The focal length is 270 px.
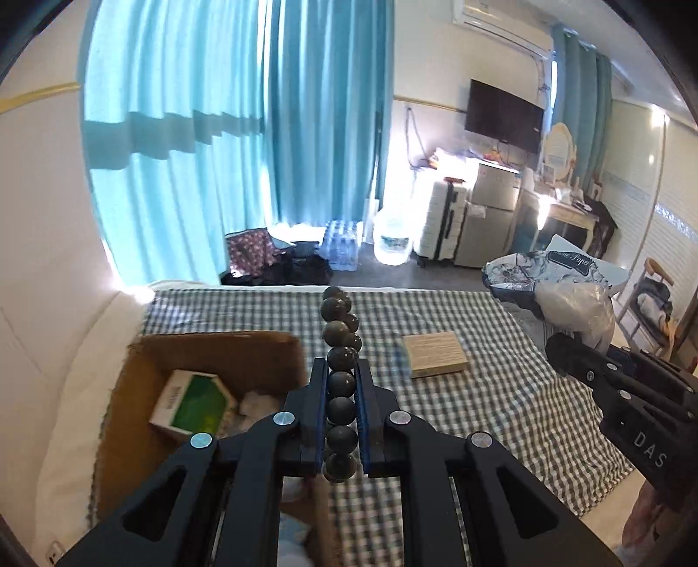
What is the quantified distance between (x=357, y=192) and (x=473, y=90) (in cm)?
122.3

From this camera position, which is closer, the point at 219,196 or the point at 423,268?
the point at 219,196

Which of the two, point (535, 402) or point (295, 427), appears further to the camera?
point (535, 402)

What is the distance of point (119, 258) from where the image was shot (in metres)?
0.595

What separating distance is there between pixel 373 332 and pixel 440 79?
1.919 m

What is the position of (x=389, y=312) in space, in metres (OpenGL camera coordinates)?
(0.099, -0.028, -0.520)

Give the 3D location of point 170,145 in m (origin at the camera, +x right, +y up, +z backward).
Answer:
(-0.595, 0.541, -0.693)

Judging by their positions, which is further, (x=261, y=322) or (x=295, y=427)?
(x=261, y=322)

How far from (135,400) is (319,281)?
55.09 inches

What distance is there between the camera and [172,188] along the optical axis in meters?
0.775

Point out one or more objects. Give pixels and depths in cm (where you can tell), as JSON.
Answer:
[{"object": "checked cloth", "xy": [502, 393], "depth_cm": 39.2}, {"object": "open cardboard box", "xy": [144, 362], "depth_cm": 25.8}, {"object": "flat wood-patterned box", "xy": [434, 360], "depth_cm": 42.3}, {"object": "pack", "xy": [563, 284]}]

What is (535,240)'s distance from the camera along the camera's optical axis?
1.563 meters

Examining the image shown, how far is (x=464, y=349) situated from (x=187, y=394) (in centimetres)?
46.6

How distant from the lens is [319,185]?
1.935 m

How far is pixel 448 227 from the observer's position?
1635 millimetres

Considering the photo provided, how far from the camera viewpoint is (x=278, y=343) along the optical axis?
0.287 metres

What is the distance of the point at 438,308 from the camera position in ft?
1.748

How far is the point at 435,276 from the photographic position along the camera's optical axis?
1.752 m
